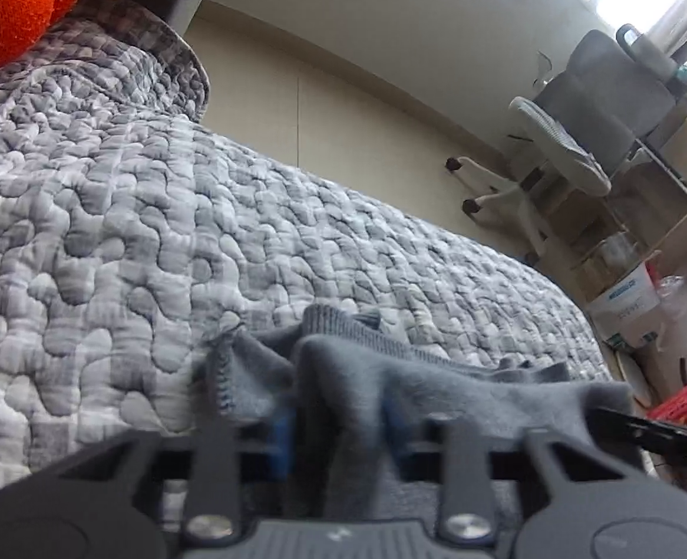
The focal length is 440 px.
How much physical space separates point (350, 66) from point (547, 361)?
188.3 cm

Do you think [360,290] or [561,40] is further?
[561,40]

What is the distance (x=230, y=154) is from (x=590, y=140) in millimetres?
1750

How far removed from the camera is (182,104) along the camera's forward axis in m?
0.442

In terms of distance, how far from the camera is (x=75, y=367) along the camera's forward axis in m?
0.143

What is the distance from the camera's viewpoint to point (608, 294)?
1645 millimetres

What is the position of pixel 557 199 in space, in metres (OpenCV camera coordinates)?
(1.128, -0.428, 2.110)

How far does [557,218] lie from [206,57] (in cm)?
186.8

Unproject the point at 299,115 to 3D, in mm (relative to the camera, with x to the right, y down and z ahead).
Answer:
(-148, -561, 1429)

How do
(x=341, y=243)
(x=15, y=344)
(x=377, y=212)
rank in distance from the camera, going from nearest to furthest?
(x=15, y=344)
(x=341, y=243)
(x=377, y=212)

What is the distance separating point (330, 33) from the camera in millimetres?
1783

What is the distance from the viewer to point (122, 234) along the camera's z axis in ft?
0.623

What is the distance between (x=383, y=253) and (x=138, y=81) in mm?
276

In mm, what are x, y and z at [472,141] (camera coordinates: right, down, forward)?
(690, -744, 2217)

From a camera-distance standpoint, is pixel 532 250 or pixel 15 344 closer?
pixel 15 344

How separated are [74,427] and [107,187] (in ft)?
0.414

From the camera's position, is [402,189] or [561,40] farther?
[561,40]

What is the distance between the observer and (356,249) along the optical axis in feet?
0.995

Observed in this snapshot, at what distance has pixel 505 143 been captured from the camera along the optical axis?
223.8cm

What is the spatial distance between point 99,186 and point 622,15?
260.5 cm

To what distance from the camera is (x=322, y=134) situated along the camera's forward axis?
141.8cm

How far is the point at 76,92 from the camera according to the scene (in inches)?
10.35

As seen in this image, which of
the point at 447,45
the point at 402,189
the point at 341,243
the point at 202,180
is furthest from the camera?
the point at 447,45
